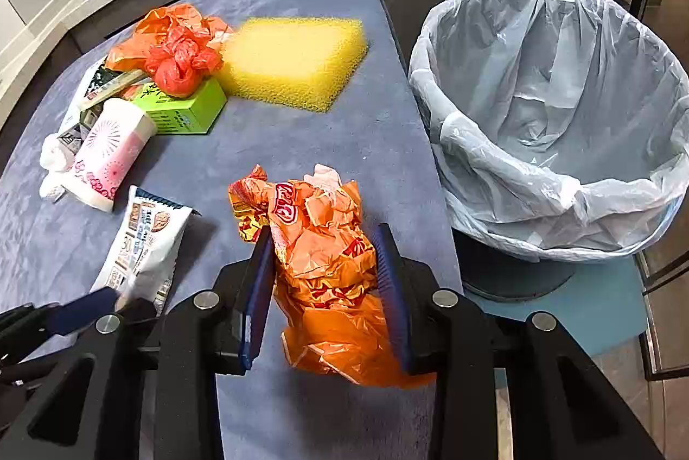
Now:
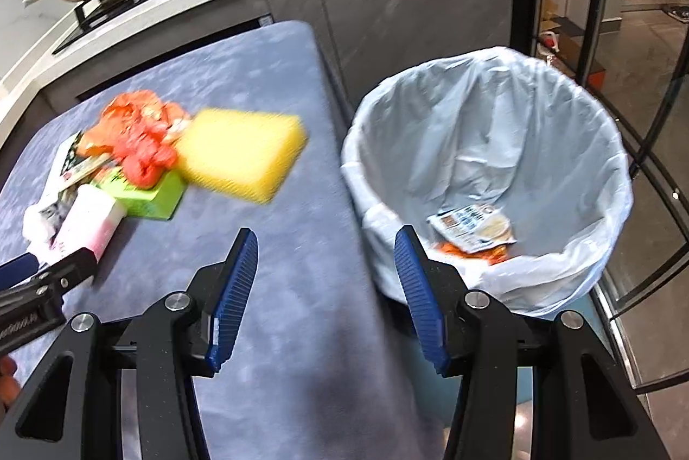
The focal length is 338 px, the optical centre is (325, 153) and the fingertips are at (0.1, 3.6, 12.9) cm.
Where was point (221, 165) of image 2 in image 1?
[271, 70]
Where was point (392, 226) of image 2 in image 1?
[474, 134]
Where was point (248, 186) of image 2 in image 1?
[303, 92]
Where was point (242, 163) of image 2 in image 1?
[297, 66]
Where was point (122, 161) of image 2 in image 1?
[156, 71]
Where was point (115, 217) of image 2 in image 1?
[143, 132]
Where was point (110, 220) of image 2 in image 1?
[137, 134]
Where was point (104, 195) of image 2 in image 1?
[132, 107]
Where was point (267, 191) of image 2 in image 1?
[325, 99]
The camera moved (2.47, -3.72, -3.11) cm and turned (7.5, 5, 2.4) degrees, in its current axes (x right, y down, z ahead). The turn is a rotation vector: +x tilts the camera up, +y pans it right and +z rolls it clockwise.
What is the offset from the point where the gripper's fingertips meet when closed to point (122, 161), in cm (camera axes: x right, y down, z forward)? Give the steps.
Match in image 1: (156, 71)
Lens distortion: too large to triangulate
Estimated depth ≈ 28.4 cm
Right of the camera ≈ -19.7 cm
Down from the camera ≈ 0.7 cm
Offset = (right, down, depth) − fingertips = (-19.7, 0.7, 28.4) − (0.1, 3.6, 12.9) = (-19.8, -2.9, 15.5) cm
Between the fingers? no
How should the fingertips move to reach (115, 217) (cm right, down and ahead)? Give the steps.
Match in image 1: (143, 132)
Lens distortion: too large to triangulate
Estimated depth ≈ 25.5 cm
Right of the camera ≈ -18.8 cm
Down from the camera ≈ 5.7 cm
Offset = (right, down, depth) − fingertips = (-18.8, 5.7, 25.5) − (0.1, 3.6, 12.9) = (-18.9, 2.1, 12.6) cm
Between the fingers? no
